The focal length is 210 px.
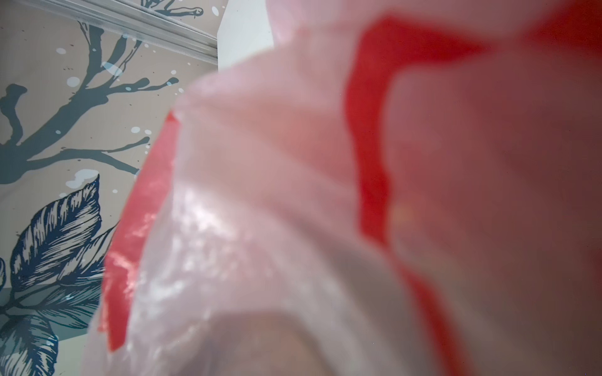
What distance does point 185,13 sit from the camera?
0.44m

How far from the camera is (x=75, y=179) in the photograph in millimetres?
367

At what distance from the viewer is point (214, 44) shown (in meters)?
0.51

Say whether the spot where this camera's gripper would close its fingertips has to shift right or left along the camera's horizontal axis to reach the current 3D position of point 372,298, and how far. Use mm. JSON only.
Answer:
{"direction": "right", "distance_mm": 37}

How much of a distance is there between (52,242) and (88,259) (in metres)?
0.05

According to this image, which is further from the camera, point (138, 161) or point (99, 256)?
point (138, 161)

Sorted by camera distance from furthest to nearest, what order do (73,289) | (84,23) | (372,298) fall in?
(84,23) → (73,289) → (372,298)

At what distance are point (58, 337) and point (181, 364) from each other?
1.491ft

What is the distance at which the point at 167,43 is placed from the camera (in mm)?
466

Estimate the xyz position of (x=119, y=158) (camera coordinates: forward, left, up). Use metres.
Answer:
(0.404, 0.347, 0.048)

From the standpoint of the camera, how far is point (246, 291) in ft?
0.34

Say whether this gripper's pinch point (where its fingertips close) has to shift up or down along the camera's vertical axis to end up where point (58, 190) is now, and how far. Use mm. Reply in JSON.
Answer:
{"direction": "up", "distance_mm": 41}

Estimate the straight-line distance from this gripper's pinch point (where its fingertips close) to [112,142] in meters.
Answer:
0.49

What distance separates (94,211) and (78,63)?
0.846 ft

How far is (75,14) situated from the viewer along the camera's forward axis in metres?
0.39

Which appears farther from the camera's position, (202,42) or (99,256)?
(202,42)

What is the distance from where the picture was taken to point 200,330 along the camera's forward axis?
8.8cm

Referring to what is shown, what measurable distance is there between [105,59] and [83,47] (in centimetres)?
3.3

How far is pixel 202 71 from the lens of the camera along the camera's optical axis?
51.1cm

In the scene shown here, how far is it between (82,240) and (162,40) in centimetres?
40.5

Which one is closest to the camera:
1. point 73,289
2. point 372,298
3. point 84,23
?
point 372,298

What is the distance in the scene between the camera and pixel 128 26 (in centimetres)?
42.3

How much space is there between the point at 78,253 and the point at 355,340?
48.4cm

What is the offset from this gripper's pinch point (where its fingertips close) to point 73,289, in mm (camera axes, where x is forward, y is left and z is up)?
(254, 375, -112)

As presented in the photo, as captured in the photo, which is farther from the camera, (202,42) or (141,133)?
(202,42)

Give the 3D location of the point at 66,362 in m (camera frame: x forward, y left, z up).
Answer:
(0.334, 0.371, -0.264)

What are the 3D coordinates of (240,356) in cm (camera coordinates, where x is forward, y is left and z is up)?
(8.1, 2.3, -6.2)
